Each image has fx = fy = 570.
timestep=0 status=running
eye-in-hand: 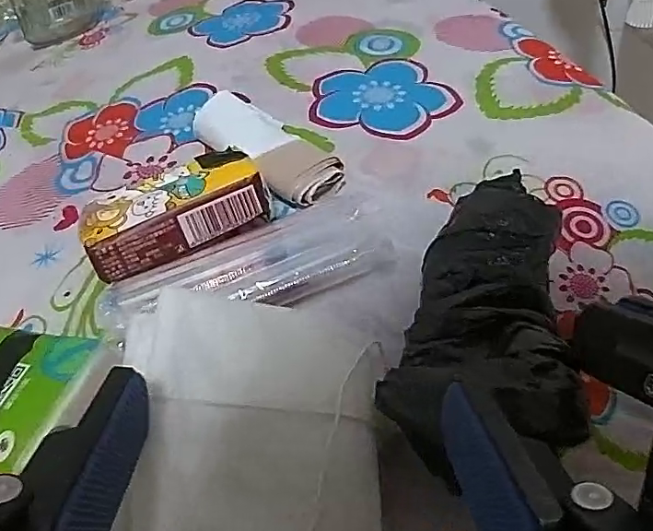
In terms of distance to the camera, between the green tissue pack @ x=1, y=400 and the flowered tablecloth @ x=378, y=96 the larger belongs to the flowered tablecloth.
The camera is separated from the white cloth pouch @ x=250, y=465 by 121 millimeters.
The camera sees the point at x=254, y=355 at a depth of 141 millimeters.
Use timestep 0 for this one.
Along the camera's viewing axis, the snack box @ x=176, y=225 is 201 millimeters out.
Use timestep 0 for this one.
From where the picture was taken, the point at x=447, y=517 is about 145 millimeters away.
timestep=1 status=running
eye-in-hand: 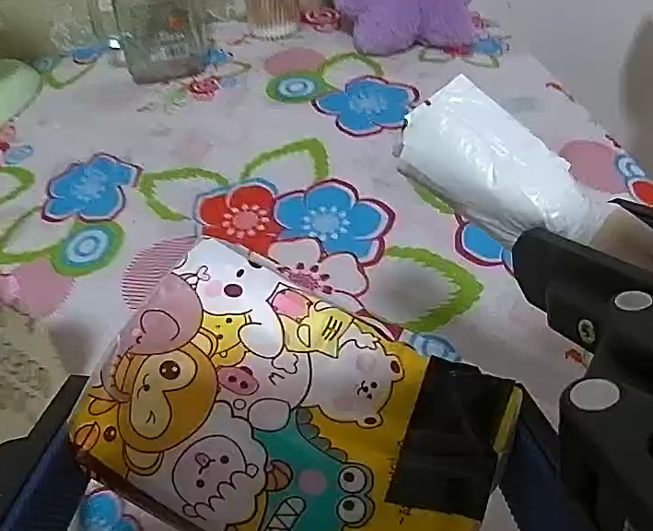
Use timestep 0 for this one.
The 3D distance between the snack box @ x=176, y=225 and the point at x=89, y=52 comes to 310 millimeters.
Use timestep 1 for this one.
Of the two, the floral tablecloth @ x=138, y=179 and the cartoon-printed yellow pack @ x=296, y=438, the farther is the floral tablecloth.
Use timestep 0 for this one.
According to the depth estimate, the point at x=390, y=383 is 148 millimeters from the camera.
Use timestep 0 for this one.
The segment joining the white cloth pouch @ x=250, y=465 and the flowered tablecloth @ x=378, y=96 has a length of 227 millimeters.
